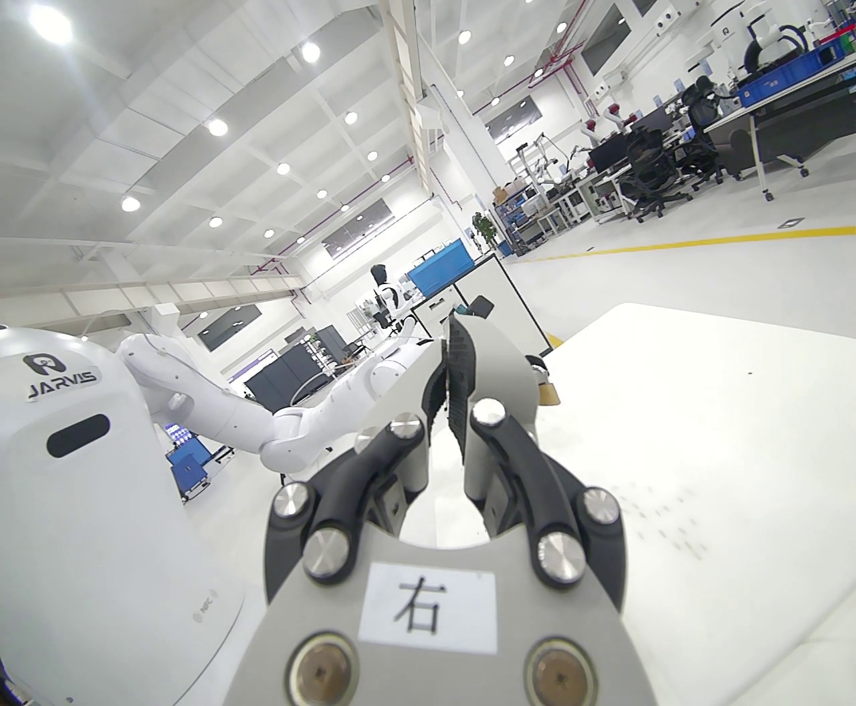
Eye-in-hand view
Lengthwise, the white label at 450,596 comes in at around 0.9 in.
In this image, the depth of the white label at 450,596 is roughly 2.2 in.
